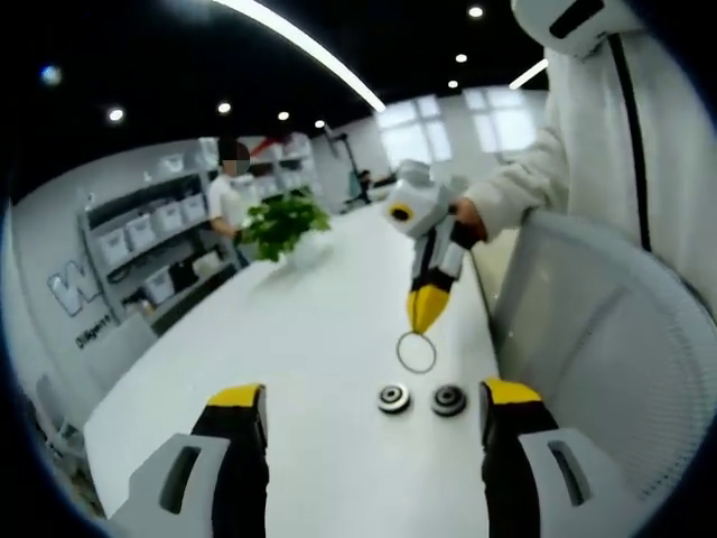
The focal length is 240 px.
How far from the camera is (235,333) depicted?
1.893 ft

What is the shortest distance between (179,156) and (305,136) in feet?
10.651

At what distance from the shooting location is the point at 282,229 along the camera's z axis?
2.683ft

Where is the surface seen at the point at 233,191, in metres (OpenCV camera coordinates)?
(-0.947, -0.590, 1.424)

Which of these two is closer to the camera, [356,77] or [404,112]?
[356,77]

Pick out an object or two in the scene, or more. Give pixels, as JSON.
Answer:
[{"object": "ring", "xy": [415, 353]}]

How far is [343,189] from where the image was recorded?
5.081 metres

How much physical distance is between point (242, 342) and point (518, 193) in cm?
64.5

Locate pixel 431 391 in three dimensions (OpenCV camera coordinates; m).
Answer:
(0.083, 0.150, 0.271)

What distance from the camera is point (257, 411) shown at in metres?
0.079

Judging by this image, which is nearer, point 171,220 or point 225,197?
point 225,197

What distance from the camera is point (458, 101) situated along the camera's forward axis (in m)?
3.877

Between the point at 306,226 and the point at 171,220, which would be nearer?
the point at 306,226

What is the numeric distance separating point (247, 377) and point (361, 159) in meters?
5.434

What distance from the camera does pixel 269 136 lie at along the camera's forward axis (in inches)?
142.78

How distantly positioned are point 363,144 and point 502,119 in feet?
10.621

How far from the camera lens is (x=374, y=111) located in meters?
4.519

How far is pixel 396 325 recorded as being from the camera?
0.424m
